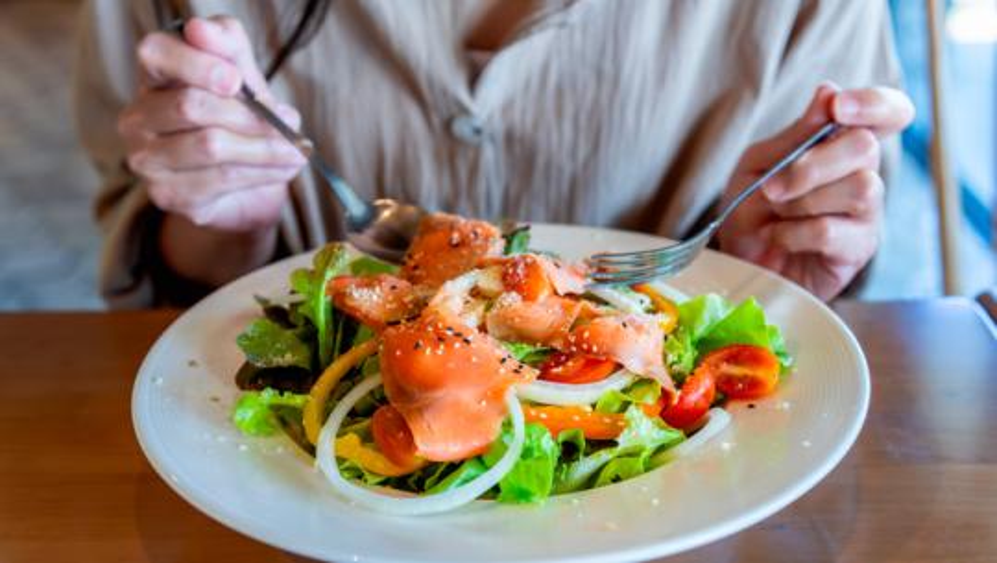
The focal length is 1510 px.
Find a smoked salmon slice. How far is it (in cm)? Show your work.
Location: (447, 384)
Edges: (414, 322), (484, 451)
Size in pixels = √((484 − 414)² + (451 − 322)²) = 147 px
Real size ≈ 5.2 cm
Distance = focal length × real size / size in pixels = 1510 × 5.2 / 147 = 53.4 cm
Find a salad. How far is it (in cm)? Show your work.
Location: (493, 370)
Edges: (239, 375), (787, 364)
Size in pixels = √((787 − 239)² + (375 − 364)²) = 548 px
Real size ≈ 20.7 cm
Distance = focal length × real size / size in pixels = 1510 × 20.7 / 548 = 57.0 cm
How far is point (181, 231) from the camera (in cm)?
79.4
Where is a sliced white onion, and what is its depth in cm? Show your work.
Location: (410, 501)
Edges: (316, 458), (508, 469)
Size in pixels = √((508 − 316)² + (469 − 458)²) = 192 px
Real size ≈ 6.6 cm
Distance = focal length × real size / size in pixels = 1510 × 6.6 / 192 = 51.9 cm
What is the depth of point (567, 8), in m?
0.75
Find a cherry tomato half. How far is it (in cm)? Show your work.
Location: (743, 370)
Edges: (700, 364), (778, 377)
Size in pixels = √((778 − 700)² + (377 − 364)²) = 79 px
Real size ≈ 3.0 cm
Distance = focal length × real size / size in pixels = 1510 × 3.0 / 79 = 57.3 cm
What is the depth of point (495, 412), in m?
0.53
